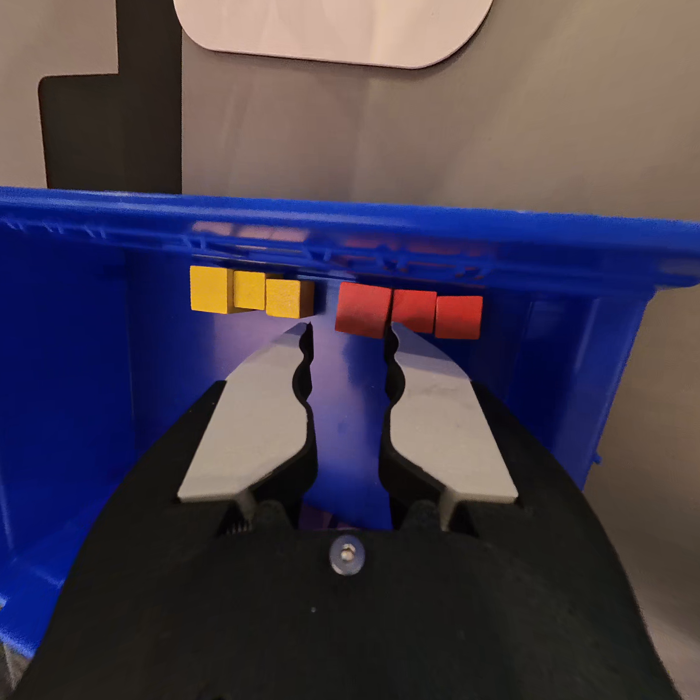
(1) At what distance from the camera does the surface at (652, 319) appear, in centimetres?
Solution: about 13.4cm
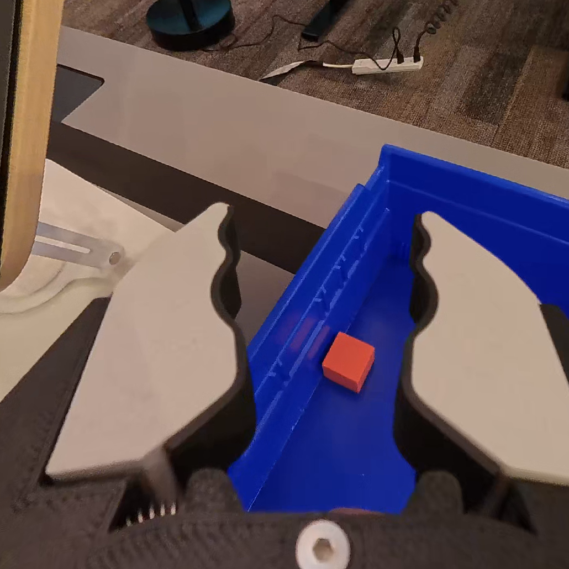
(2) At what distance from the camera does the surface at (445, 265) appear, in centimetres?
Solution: about 9.9cm
